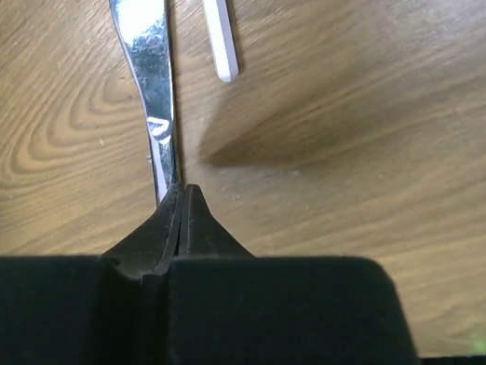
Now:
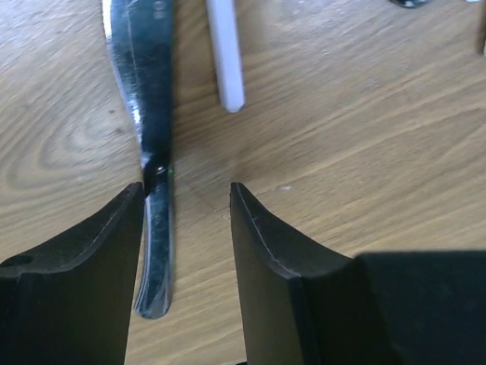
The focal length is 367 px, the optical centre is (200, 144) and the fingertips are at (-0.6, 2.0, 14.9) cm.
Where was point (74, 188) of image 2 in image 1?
[97, 150]
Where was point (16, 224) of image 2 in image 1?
[56, 179]
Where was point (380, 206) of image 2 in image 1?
[408, 208]
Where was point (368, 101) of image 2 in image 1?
[379, 79]
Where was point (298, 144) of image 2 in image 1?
[302, 124]
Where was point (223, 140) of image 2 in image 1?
[225, 113]
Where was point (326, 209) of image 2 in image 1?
[341, 204]
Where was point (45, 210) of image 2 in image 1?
[77, 169]
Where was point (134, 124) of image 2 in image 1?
[140, 93]
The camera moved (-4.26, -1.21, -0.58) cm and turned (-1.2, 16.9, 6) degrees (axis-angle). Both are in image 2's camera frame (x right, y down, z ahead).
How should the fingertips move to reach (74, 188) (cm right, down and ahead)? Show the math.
In image 1: (97, 150)
Lens distortion: small
With the camera's turn undone = (97, 150) rotated by (1.2, -16.9, -6) degrees = (-33, 161)
Parallax in x = -33 - 74 = -107 px
Pixels from centre = -33 - 200 = -233 px
Depth = (focal length * move right - pixels from centre * move ahead) / parallax = (367 * (-4.26) - (-233) * (-0.58)) / (-107) = (-1563.42 - 135.14) / (-107) = -1698.56 / (-107) = 15.9 cm
Right of the camera = (x - centre x) * depth / focal length = (74 - 200) * 15.9 / 367 = -5.5 cm
Down from the camera = (y - centre y) * depth / focal length = (188 - 144) * 15.9 / 367 = 1.9 cm
Offset = (right, down, depth) - fingertips = (-5.5, 1.9, 15.9) - (-0.6, 2.0, 14.9) = (-4.9, -0.1, 1.0) cm
Between the fingers? maybe
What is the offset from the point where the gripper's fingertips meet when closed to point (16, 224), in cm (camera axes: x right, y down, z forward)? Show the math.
In image 1: (56, 179)
Lens distortion: small
With the camera's turn undone = (56, 179) rotated by (1.2, -16.9, -6) degrees = (-84, 201)
Parallax in x = -84 - 16 = -100 px
Pixels from centre = -84 - 200 = -284 px
Depth = (focal length * move right - pixels from centre * move ahead) / parallax = (367 * (-4.26) - (-284) * (-0.58)) / (-100) = (-1563.42 - 164.72) / (-100) = -1728.14 / (-100) = 17.3 cm
Right of the camera ~ -8.9 cm
Down from the camera ~ 3.8 cm
Offset = (right, down, depth) - fingertips = (-8.9, 3.8, 17.3) - (-0.6, 2.0, 14.9) = (-8.3, 1.8, 2.4) cm
Between the fingers? no
